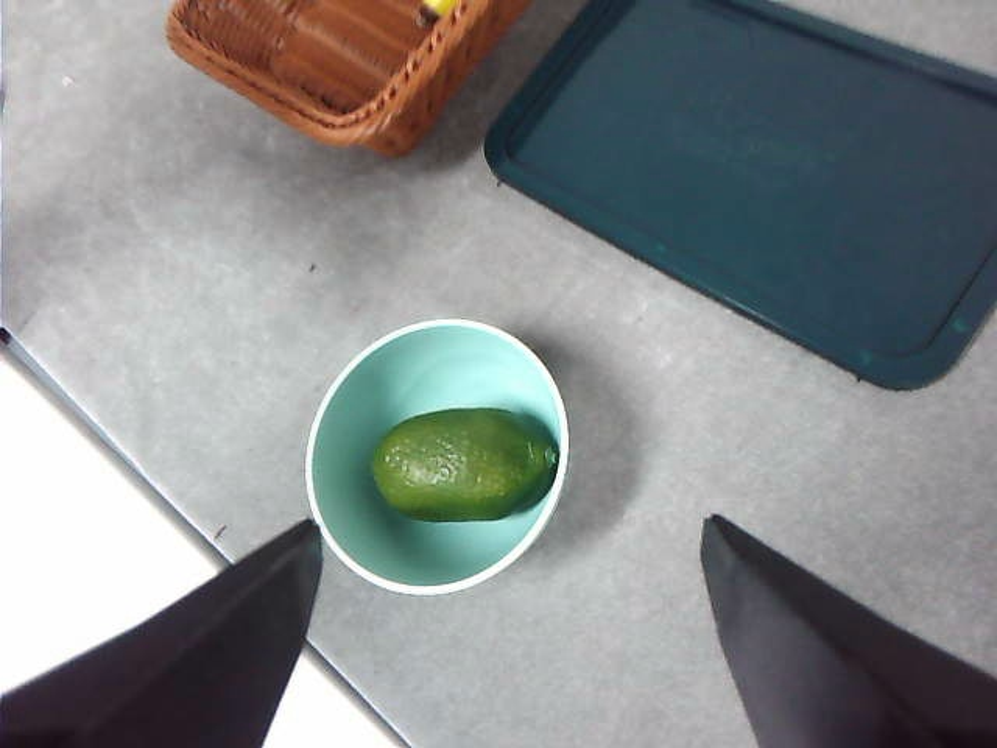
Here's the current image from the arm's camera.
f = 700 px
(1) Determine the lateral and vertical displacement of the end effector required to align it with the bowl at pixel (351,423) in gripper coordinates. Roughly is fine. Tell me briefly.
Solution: Go 8 cm left and 7 cm down.
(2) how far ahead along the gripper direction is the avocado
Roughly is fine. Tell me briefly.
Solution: 16 cm along the approach axis.
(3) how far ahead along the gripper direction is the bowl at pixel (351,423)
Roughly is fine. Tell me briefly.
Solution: 20 cm along the approach axis.
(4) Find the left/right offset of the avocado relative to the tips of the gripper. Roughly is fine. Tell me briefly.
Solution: 2 cm left to line up with the avocado.
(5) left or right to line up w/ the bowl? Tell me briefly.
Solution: Left, no doubt.
